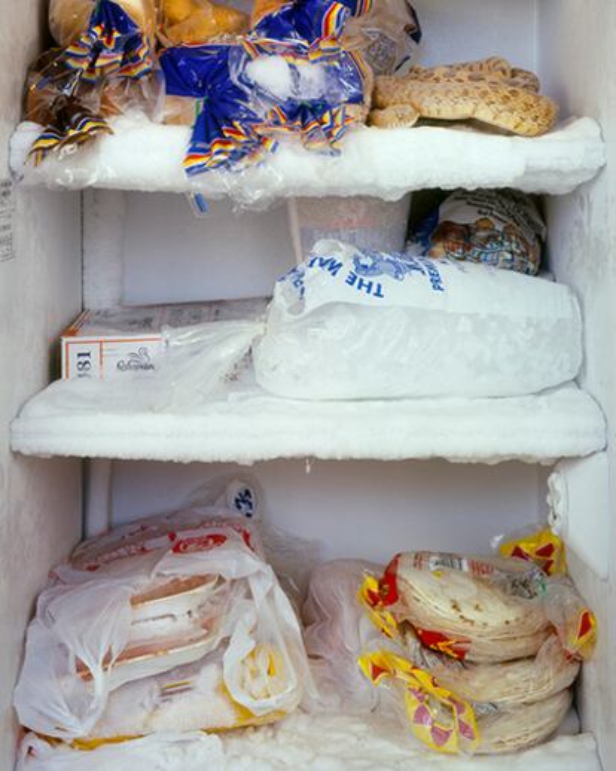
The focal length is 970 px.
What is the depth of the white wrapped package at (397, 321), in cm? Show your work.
Endpoints: (254, 344), (583, 344)
True size: about 34.5 cm
Size in the image = 583 - 254 = 329 px
Depth = focal length * true size / size in the image = 970 * 34.5 / 329 = 101.7 cm
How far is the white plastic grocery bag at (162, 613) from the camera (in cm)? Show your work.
Endpoints: (14, 690), (313, 690)
True size: about 32.6 cm
Size in the image = 313 - 14 = 299 px
Depth = focal length * true size / size in the image = 970 * 32.6 / 299 = 105.8 cm
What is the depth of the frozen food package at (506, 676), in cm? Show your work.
Endpoints: (423, 666), (580, 670)
True size: about 17.2 cm
Size in the image = sqrt((580 - 423)^2 + (670 - 666)^2) = 157 px
Depth = focal length * true size / size in the image = 970 * 17.2 / 157 = 106.3 cm
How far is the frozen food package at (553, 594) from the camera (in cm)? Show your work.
Endpoints: (502, 537), (588, 658)
True size: about 16.7 cm
Size in the image = sqrt((588 - 502)^2 + (658 - 537)^2) = 148 px
Depth = focal length * true size / size in the image = 970 * 16.7 / 148 = 109.5 cm
